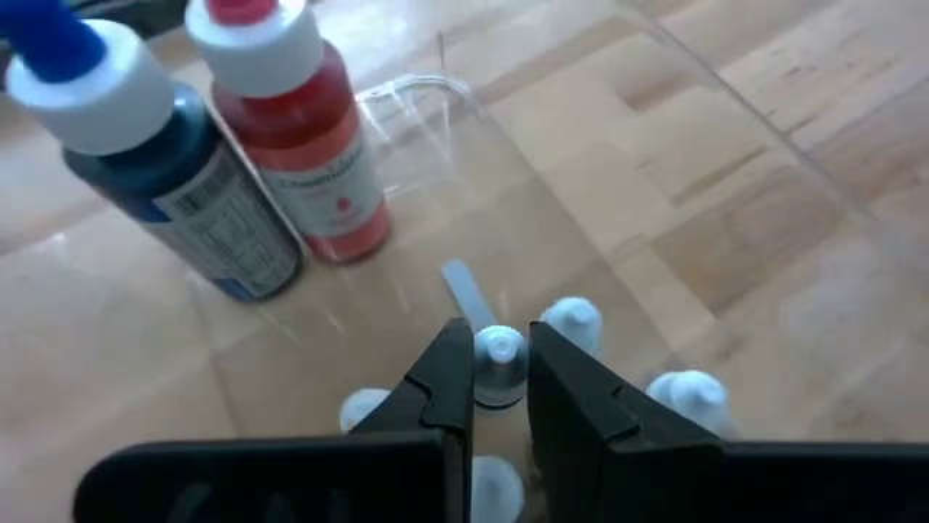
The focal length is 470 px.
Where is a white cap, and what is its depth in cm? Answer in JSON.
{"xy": [263, 55], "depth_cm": 10.2}
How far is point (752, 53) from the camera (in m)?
0.235
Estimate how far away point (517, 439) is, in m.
0.156
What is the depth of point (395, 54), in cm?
23.5
